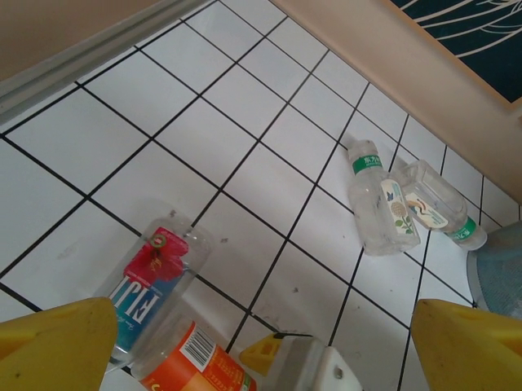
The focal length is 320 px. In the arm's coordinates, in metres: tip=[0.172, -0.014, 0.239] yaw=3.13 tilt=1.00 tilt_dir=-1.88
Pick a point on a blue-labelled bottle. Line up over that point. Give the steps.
Blue-labelled bottle: pixel (151, 294)
Where the gripper would land: (160, 343)
Gap right in the picture ≈ -0.012 m
Gap up in the picture ≈ 0.035 m
Picture right, in the arm's axes = (cos(yaw), sin(yaw)) = (cos(3.13), sin(3.13)) = (-1.000, 0.012)
Picture up, in the arm's axes = (-sin(yaw), cos(yaw)) = (-0.012, -1.000)
Move = gap right × picture right + gap up × picture up = -0.012 × (-1.000, 0.012) + 0.035 × (-0.012, -1.000) = (0.012, -0.035) m
New position = tip + move = (0.172, -0.014) + (0.012, -0.035) = (0.184, -0.049) m
Distance to move = √(0.012² + (-0.035)²) = 0.037 m
Already lined up (within 0.02 m)? 0.037 ≥ 0.02, so no
